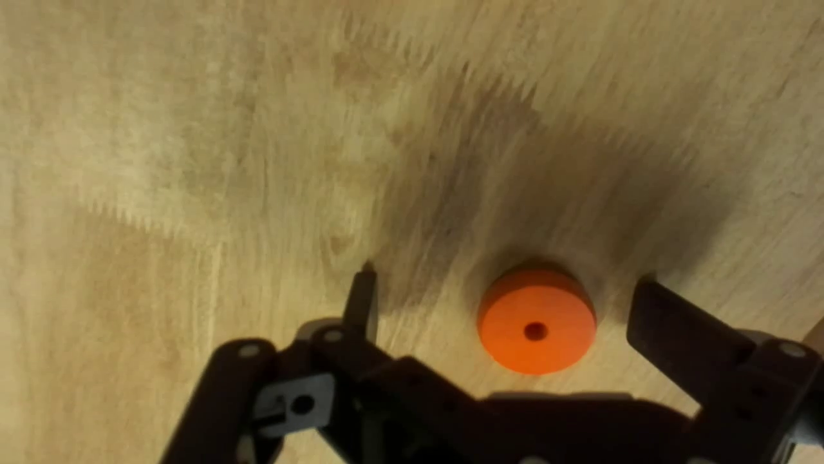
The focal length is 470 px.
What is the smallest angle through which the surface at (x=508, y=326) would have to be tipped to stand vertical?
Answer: 87°
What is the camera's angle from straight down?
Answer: 28°
